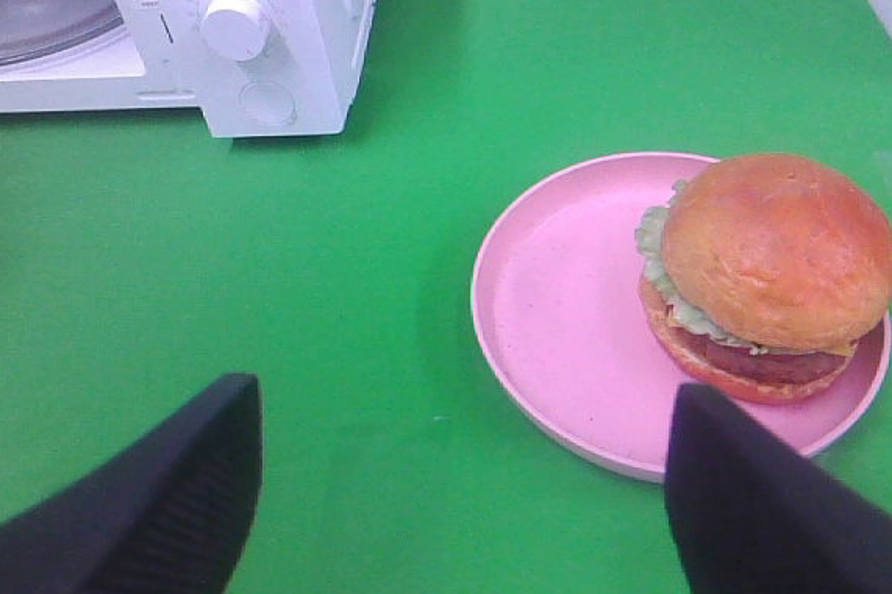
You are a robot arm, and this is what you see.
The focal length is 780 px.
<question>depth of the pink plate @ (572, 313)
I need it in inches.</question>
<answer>17.0 inches</answer>
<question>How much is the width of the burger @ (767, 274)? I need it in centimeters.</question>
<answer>11.6 centimeters</answer>
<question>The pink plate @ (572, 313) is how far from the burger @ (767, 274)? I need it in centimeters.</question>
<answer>12.2 centimeters</answer>
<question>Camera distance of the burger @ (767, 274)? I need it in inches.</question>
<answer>13.2 inches</answer>
